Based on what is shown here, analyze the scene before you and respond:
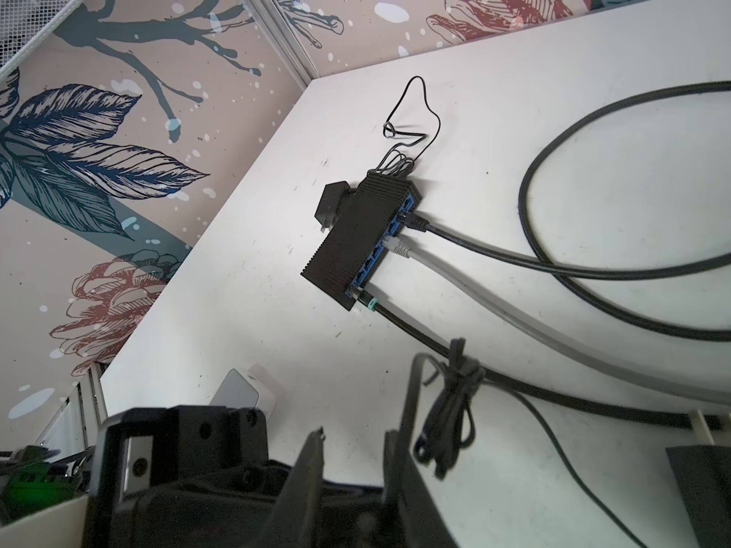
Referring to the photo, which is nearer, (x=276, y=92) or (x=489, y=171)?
(x=489, y=171)

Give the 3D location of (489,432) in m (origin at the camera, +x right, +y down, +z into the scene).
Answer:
(0.083, 0.100, 0.212)

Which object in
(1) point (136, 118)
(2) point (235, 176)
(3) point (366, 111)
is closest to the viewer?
(3) point (366, 111)

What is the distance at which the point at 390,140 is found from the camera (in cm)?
42.5

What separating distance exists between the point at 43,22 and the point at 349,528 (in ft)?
2.187

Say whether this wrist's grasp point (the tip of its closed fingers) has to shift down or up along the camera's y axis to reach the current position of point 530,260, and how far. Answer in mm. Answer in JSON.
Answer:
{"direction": "up", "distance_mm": 59}

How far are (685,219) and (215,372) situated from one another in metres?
0.463

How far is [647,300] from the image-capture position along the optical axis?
20.3cm

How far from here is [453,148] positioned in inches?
13.97

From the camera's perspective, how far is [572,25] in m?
0.351

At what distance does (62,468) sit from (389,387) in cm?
22.7

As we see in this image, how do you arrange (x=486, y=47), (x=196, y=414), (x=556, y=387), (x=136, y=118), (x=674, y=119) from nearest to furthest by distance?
(x=196, y=414)
(x=556, y=387)
(x=674, y=119)
(x=486, y=47)
(x=136, y=118)

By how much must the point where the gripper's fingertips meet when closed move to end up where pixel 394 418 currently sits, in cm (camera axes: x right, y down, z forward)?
(2.8, 5.8, 15.2)

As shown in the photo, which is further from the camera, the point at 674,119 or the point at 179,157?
the point at 179,157

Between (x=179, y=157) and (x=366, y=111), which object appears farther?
(x=179, y=157)

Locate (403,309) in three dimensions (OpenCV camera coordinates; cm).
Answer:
(3.4, 3.1, 28.9)

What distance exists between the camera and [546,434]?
0.197 m

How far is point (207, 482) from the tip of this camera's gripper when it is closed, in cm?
5.4

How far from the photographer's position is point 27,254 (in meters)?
0.478

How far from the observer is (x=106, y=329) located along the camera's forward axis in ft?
1.904

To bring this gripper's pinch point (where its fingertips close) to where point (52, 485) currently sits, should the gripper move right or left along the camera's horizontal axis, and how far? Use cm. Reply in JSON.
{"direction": "left", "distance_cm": 18.1}

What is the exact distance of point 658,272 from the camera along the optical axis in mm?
200

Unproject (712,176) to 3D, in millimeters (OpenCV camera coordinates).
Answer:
(234, -62, 217)

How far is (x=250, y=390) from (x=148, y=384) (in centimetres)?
25.6

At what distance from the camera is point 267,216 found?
50.1cm

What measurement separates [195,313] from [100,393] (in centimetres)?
23.5

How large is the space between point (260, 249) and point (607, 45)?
46.5cm
